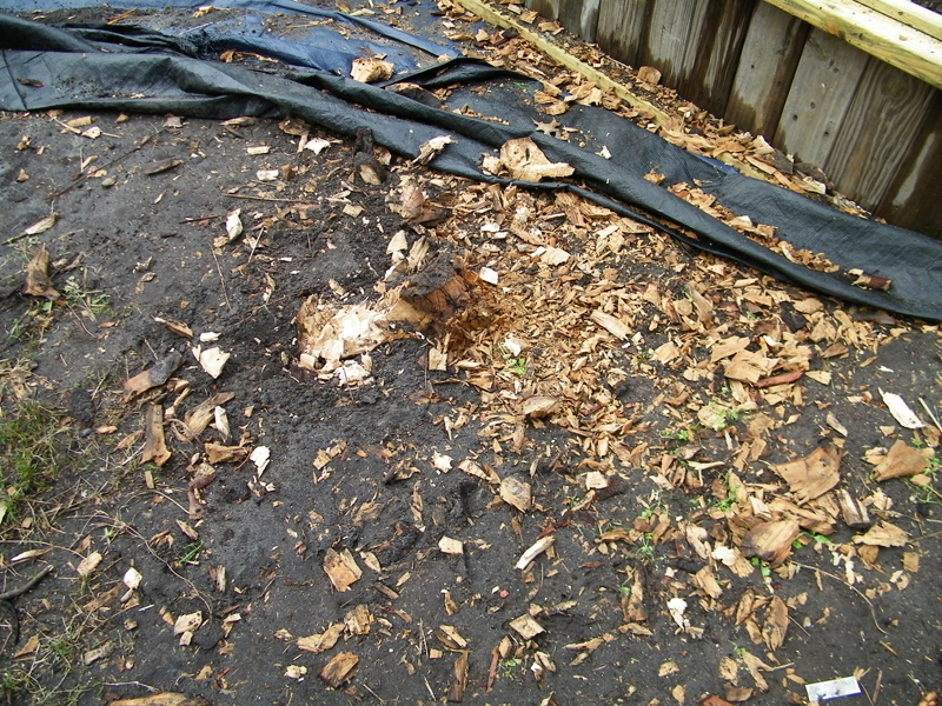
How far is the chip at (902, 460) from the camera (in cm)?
151.1
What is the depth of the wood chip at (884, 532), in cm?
140.9
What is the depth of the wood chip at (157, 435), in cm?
157.1
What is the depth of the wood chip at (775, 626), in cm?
122.2
